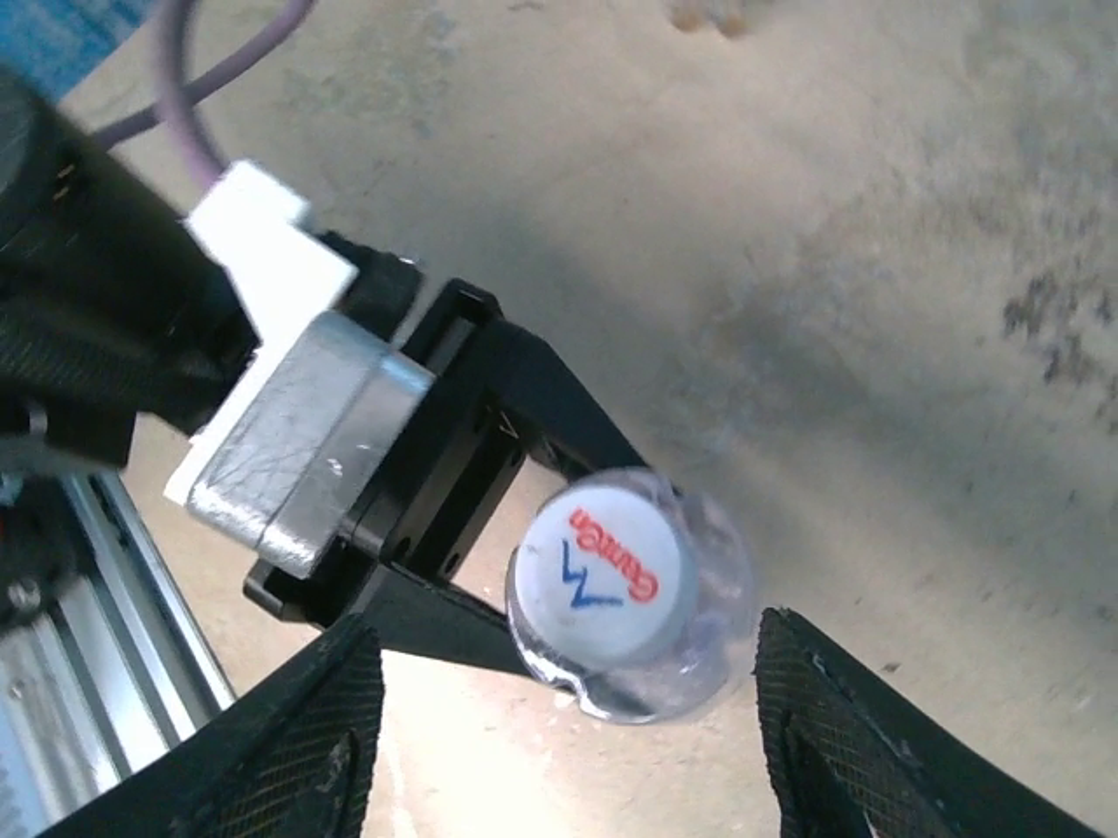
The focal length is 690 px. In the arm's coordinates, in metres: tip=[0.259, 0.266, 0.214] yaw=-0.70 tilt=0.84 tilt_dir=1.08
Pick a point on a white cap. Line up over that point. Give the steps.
White cap: pixel (603, 575)
Spot straight below the gripper: (603, 648)
Offset right in the image ≈ 0.000 m
Offset up in the image ≈ 0.012 m
Image right, in the arm's axes = (cos(yaw), sin(yaw)) = (cos(-0.70), sin(-0.70)) = (0.765, -0.644)
Image up, in the arm's axes = (-sin(yaw), cos(yaw)) = (0.644, 0.765)
Move = offset right × image right + offset up × image up = 0.000 × (0.765, -0.644) + 0.012 × (0.644, 0.765) = (0.008, 0.009) m
Target = tip + move = (0.259, 0.266) + (0.008, 0.009) = (0.267, 0.275) m
Distance to move = √(0.008² + 0.009²) = 0.012 m
Lined up before moving (within 0.02 m)? 0.012 < 0.02, so yes
